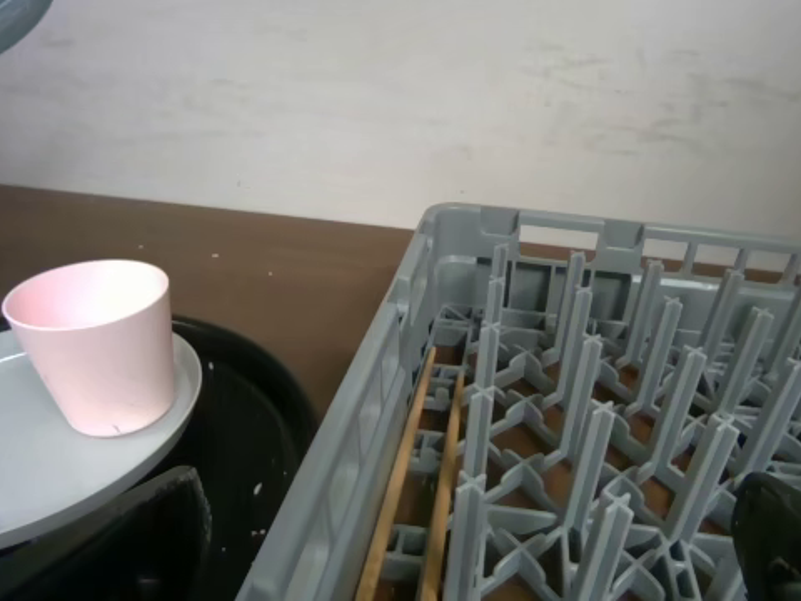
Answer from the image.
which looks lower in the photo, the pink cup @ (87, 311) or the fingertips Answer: the fingertips
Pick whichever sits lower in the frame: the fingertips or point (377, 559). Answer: point (377, 559)
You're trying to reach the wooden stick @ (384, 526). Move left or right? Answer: left
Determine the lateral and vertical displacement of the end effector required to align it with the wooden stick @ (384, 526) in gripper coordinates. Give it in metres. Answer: left by 0.038 metres / down by 0.136 metres
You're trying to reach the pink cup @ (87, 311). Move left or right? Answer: left
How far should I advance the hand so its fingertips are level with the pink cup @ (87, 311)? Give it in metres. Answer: around 0.216 metres
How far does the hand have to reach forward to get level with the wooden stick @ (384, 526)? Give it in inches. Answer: around 4.7 inches
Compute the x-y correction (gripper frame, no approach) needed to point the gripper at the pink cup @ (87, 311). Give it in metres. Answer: left by 0.226 metres / down by 0.069 metres
